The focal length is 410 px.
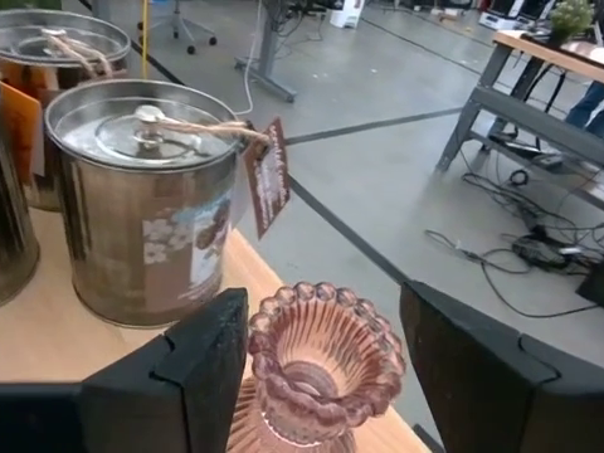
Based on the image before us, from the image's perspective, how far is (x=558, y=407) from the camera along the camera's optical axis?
5.4 centimetres

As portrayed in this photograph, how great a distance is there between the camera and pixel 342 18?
494.6 centimetres

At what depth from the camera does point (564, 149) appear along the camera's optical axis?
85.31 inches

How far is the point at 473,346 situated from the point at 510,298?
2009 mm

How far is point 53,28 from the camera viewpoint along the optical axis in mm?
216

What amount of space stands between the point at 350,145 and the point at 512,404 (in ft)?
8.91

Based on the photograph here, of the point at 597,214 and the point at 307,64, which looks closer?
the point at 597,214

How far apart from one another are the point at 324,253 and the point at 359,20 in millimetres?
4574

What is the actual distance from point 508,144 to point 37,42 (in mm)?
2858

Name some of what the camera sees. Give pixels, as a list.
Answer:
- pink glass holder (320,359)

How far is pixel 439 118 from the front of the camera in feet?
11.18

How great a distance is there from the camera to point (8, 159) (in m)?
0.16

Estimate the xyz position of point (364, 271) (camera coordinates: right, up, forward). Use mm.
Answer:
(266, -193, 1774)

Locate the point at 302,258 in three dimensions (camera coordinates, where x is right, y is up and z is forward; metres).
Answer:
(0.000, -0.138, 1.751)

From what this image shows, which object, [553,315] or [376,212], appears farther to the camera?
[376,212]

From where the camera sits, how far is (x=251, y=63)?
3.31 m

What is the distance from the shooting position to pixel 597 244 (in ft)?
7.25
